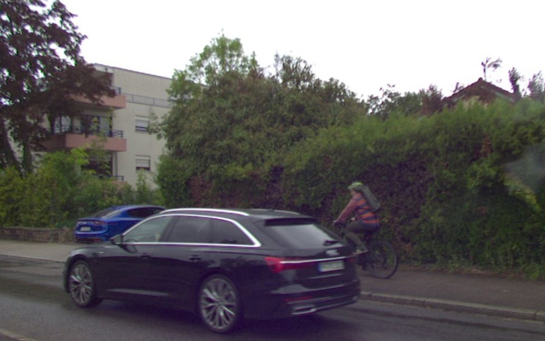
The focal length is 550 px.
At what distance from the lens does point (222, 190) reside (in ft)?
48.7

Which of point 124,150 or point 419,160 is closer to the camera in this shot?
point 419,160

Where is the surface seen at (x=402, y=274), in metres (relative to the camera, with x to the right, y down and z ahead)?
(1.49, 1.15, 6.25)

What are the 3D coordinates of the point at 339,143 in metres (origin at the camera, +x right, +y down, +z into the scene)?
(1.49, -0.58, 12.23)

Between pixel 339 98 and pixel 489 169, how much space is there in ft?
22.4

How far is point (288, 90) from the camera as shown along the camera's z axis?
15.5 metres

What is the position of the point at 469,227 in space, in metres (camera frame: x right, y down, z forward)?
(3.79, 1.07, 10.49)

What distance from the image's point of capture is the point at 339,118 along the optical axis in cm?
1469

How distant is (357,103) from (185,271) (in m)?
10.4

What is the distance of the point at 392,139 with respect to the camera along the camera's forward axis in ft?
37.5

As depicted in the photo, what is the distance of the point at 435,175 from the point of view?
35.1 feet

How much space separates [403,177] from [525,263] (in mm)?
2822

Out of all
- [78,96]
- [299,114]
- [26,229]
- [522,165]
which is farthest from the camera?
[78,96]

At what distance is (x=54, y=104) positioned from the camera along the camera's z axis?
31134 mm

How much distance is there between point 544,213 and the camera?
958 cm

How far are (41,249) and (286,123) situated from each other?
11.0 meters

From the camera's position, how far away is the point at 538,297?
25.7 ft

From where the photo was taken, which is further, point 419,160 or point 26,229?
point 26,229

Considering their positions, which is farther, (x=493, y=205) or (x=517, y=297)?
(x=493, y=205)

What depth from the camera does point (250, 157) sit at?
14.4m

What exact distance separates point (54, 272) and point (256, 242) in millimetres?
8883

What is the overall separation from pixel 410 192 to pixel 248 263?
601 centimetres

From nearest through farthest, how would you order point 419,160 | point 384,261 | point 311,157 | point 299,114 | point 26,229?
point 384,261, point 419,160, point 311,157, point 299,114, point 26,229
